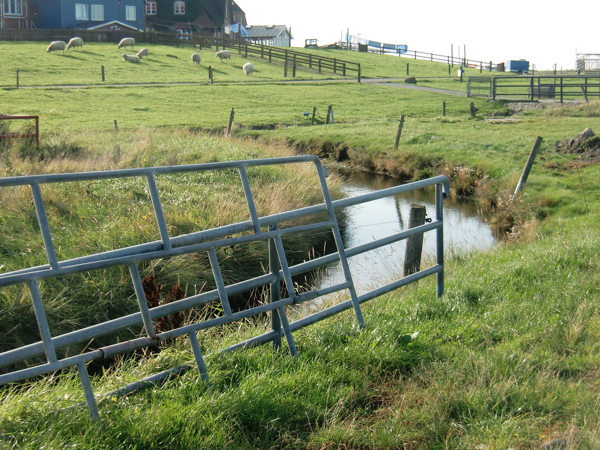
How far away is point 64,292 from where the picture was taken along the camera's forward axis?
767 cm

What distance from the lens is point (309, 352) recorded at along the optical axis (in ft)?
15.8

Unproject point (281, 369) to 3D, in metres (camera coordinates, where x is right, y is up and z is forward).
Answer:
(-0.13, -1.04, 4.50)

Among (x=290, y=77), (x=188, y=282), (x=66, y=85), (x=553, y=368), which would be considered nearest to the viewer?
(x=553, y=368)

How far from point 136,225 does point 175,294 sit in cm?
447

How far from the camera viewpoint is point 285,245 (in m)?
11.9

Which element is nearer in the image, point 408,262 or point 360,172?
point 408,262

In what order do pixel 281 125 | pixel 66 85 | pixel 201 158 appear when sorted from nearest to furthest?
pixel 201 158
pixel 281 125
pixel 66 85

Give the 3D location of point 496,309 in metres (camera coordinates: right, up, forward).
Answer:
(1.79, -0.77, 5.74)

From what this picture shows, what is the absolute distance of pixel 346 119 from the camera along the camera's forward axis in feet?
99.3

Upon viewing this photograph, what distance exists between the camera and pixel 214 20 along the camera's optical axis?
7659 centimetres

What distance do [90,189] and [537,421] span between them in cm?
885

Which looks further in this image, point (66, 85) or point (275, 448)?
point (66, 85)

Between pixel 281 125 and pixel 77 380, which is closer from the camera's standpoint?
pixel 77 380

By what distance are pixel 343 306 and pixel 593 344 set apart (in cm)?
194

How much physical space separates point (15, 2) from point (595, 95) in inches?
2111

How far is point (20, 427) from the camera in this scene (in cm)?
340

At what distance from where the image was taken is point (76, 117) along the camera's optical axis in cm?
2662

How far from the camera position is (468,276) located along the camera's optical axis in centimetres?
755

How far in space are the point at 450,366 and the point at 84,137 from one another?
15.2m

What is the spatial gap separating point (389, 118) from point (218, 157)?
55.6ft

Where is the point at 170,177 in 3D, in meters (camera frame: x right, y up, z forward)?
(-2.68, 0.98, 12.77)

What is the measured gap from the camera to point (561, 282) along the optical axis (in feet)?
21.0
